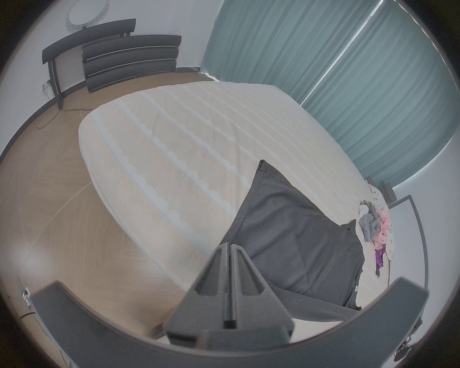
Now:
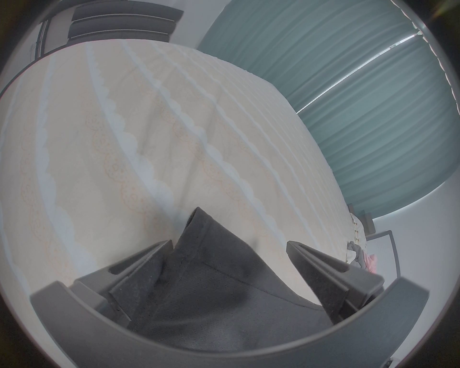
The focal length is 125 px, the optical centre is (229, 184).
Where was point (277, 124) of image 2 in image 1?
[283, 123]
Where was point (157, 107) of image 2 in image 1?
[234, 128]
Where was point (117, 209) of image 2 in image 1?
[240, 158]
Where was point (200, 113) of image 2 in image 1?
[248, 127]
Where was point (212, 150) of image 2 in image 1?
[258, 142]
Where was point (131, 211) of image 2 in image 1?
[243, 159]
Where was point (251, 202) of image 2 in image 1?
[276, 158]
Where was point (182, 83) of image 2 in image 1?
[233, 113]
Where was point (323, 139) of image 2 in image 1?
[329, 122]
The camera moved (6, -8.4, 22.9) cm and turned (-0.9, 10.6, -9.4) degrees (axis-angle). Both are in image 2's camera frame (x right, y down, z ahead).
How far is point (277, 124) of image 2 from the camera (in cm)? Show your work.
Same point in image 1: (283, 123)
Lens distortion: too large to triangulate
Estimated depth ≈ 33.6 cm
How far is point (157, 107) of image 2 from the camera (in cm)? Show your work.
Same point in image 1: (234, 128)
Lens distortion: too large to triangulate
Estimated depth ≈ 11.7 cm
